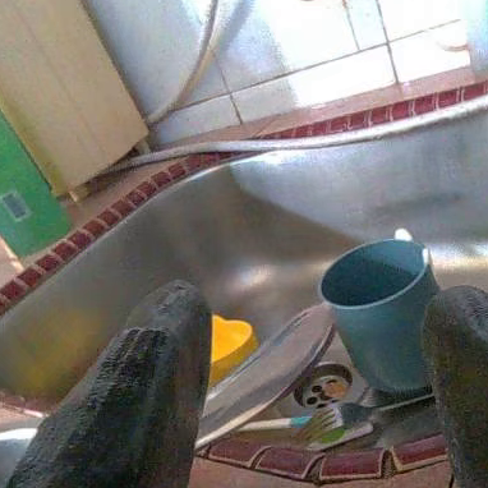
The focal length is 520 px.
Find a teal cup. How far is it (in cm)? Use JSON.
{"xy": [378, 288], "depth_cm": 38.8}
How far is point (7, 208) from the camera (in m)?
0.447
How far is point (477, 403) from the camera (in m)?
0.079
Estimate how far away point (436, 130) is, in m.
0.388
